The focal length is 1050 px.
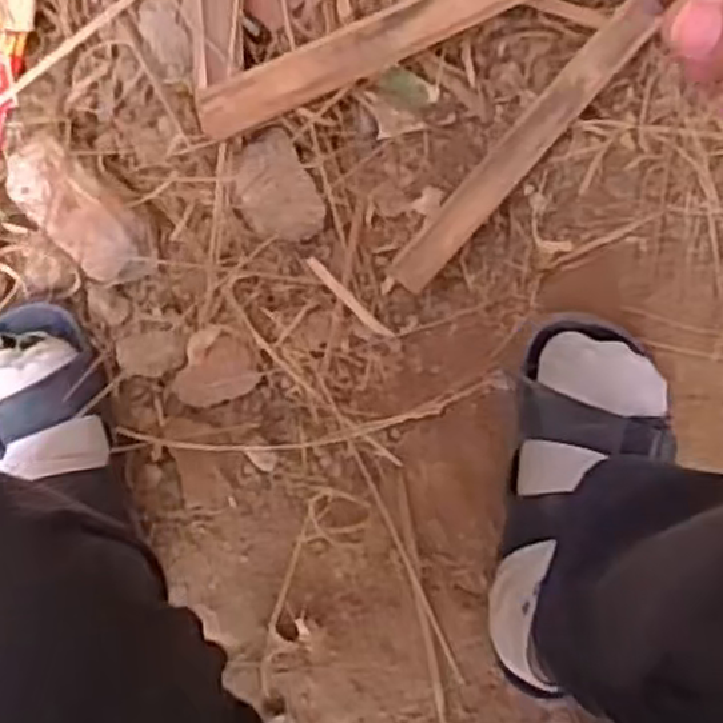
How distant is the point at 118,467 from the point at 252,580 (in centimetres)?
12.9

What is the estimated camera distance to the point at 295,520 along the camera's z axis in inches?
30.54

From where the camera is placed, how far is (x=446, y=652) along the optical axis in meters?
0.801

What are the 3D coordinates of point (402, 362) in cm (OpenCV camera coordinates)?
(2.9, 0.0, 75.2)

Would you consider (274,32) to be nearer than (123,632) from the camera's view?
No

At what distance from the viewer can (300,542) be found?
779 millimetres

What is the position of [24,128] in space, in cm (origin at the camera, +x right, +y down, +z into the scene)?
(-22.5, -15.5, 68.8)

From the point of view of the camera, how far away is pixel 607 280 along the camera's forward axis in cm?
74.8

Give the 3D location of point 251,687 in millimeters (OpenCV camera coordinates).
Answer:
(-81, 239, 792)

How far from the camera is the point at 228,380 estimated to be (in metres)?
0.730

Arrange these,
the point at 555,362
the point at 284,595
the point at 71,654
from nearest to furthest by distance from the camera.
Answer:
the point at 71,654, the point at 555,362, the point at 284,595

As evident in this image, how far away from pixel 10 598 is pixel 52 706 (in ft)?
0.115

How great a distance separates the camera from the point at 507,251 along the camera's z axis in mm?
735

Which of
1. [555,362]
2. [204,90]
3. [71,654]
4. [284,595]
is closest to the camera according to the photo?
[71,654]

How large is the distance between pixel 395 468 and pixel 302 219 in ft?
0.641

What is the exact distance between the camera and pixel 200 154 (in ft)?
2.234

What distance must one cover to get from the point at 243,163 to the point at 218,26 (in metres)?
0.088

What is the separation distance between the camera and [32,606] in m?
0.329

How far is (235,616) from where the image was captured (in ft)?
2.596

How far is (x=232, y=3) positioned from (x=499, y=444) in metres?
0.361

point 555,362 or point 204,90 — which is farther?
point 555,362

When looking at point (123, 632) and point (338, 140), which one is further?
point (338, 140)

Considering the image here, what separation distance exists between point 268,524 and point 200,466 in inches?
2.64
